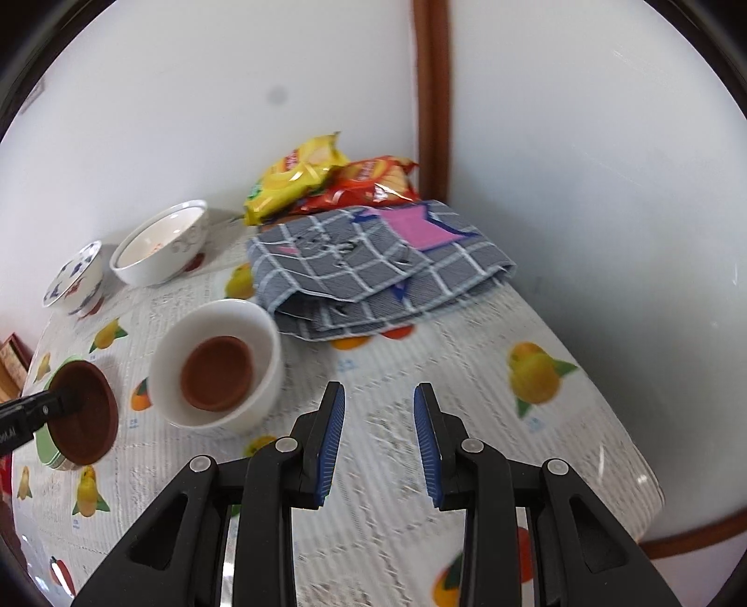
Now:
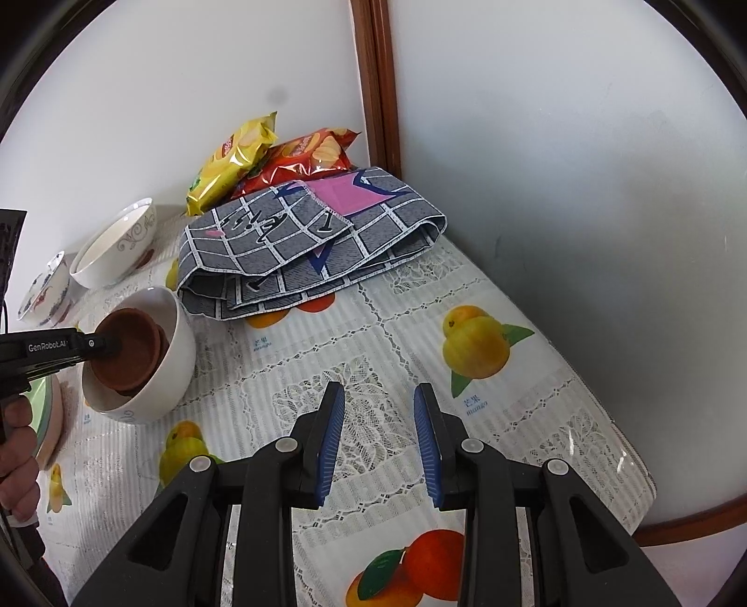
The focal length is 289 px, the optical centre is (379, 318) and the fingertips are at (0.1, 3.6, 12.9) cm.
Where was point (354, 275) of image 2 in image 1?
[435, 309]
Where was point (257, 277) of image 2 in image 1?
[346, 302]
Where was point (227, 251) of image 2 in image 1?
[308, 272]
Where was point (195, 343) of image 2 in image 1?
[281, 361]
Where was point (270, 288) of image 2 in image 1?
[356, 314]
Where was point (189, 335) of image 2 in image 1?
[278, 354]
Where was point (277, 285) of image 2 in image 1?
[363, 311]
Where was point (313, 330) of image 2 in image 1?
[398, 356]
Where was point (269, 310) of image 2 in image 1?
[355, 335]
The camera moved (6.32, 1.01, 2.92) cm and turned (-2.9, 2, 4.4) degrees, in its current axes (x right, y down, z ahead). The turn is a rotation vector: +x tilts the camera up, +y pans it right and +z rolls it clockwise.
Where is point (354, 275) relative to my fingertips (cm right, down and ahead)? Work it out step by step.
In image 1: (435, 309)
Lens distortion: small
Corrected for the turn = (435, 309) rotated by (2.9, -2, -4.4) degrees = (423, 291)
Parallax in x = 423 - 354 = 69 px
Pixels from centre = 423 - 379 = 44 px
Depth = (focal length * move right - pixels from centre * move ahead) / parallax = (289 * 6.32 - 44 * 2.92) / 69 = (1826.48 - 128.48) / 69 = 1698 / 69 = 24.6 cm
Right of the camera = (x - centre x) * depth / focal length = (354 - 379) * 24.6 / 289 = -2.1 cm
Down from the camera = (y - centre y) * depth / focal length = (275 - 318) * 24.6 / 289 = -3.7 cm
Offset = (right, down, depth) - fingertips = (-2.1, -3.7, 24.6) - (0.1, 3.6, 12.9) = (-2.2, -7.3, 11.7) cm
Between the fingers? no
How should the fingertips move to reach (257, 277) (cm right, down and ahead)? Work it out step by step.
In image 1: (346, 302)
Lens distortion: too large to triangulate
Depth by eye ~ 24.5 cm
Right of the camera ~ -11.1 cm
Down from the camera ~ -3.8 cm
Offset = (right, down, depth) - fingertips = (-11.1, -3.8, 24.5) - (0.1, 3.6, 12.9) = (-11.2, -7.4, 11.6) cm
Between the fingers? no
